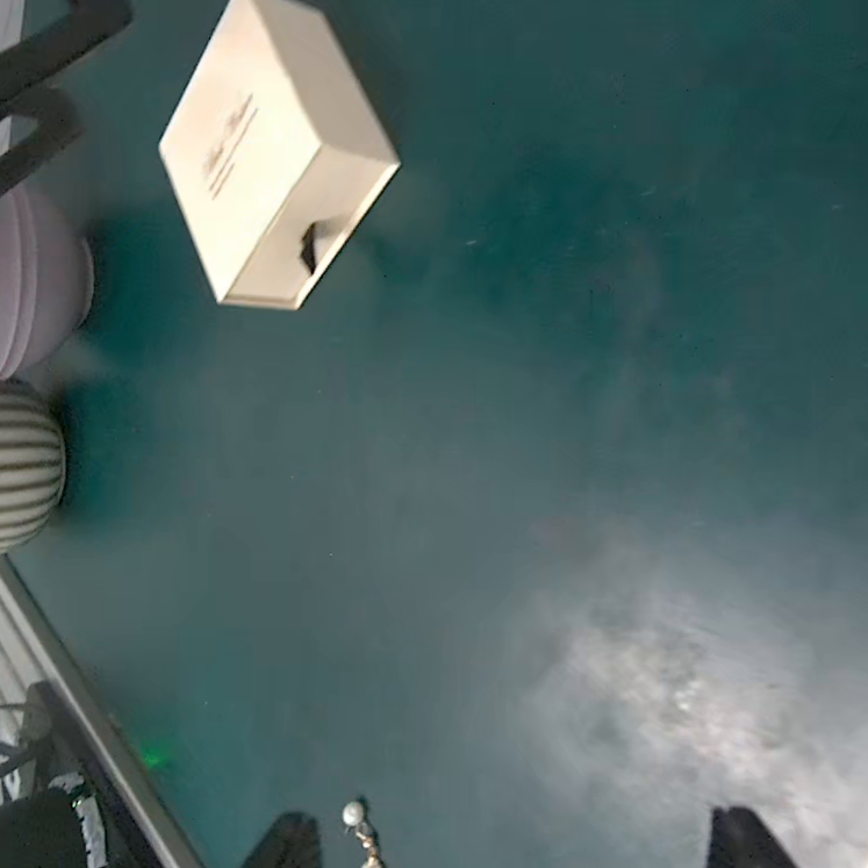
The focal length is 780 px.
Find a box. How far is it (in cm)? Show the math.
Pixel: (279, 153)
Edge pixels: (212, 287), (335, 39)
Span in the image = √((335 - 212)² + (287 - 39)²) = 277 px
Physical span ≈ 10.1 cm
Distance from the camera = focal length × physical span / span in the image = 780 × 10.1 / 277 = 28.4 cm
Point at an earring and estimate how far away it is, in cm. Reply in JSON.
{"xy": [356, 812], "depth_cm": 30.3}
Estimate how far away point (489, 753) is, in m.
0.26
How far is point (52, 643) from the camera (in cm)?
49.0
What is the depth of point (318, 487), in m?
0.32
